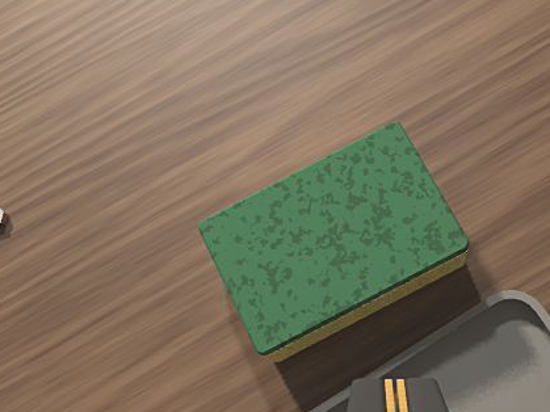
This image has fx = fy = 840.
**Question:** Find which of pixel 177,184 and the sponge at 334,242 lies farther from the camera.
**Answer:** pixel 177,184

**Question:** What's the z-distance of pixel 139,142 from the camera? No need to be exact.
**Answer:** 418 millimetres

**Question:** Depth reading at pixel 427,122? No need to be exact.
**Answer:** 396 millimetres

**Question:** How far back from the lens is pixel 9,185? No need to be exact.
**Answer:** 424 millimetres

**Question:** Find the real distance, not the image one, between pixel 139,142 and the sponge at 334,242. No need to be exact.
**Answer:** 124 millimetres

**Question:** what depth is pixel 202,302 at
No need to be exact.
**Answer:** 391 millimetres

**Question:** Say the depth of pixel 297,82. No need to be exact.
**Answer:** 412 millimetres

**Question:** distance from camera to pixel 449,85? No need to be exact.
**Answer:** 399 millimetres

